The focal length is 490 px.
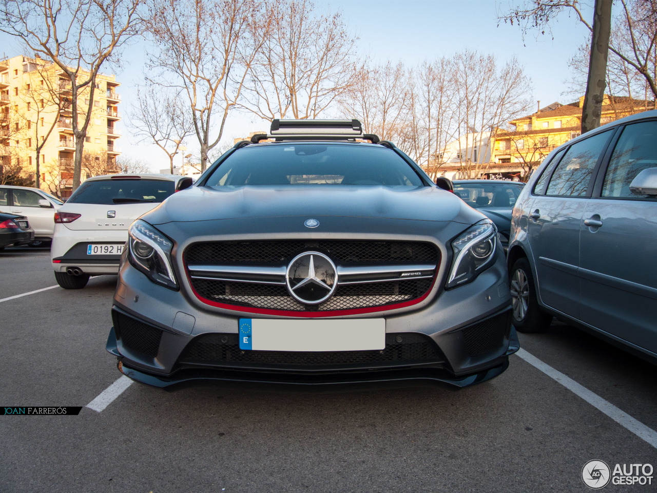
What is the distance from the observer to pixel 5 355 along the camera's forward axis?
352 centimetres

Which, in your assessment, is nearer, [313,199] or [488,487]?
[488,487]

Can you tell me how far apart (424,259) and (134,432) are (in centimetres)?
157

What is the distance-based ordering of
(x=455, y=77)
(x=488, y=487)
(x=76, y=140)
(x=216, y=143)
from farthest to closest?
1. (x=455, y=77)
2. (x=216, y=143)
3. (x=76, y=140)
4. (x=488, y=487)

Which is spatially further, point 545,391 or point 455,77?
point 455,77

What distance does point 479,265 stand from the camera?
227 centimetres

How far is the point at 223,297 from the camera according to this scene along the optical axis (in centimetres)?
214

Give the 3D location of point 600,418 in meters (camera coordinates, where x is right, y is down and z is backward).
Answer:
(1.36, 0.86, -2.48)

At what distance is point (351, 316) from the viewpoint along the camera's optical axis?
207 centimetres

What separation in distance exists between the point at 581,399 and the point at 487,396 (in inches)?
20.5

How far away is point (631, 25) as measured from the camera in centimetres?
1773

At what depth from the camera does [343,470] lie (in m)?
1.99

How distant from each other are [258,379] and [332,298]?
1.50 feet

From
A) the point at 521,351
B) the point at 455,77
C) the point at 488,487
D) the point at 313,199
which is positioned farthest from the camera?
the point at 455,77

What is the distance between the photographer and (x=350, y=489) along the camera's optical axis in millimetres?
1856

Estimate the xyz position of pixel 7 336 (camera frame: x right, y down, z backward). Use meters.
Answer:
(-2.63, 0.74, -4.05)

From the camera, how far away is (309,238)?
212 centimetres

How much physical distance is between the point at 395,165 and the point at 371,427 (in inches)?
73.9

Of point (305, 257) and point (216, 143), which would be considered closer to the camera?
point (305, 257)

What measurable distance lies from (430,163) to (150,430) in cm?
4725

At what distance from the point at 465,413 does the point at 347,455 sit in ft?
2.40

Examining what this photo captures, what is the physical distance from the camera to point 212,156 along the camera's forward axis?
47.8m

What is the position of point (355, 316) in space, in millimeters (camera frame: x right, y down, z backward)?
(115, 293, -2070)
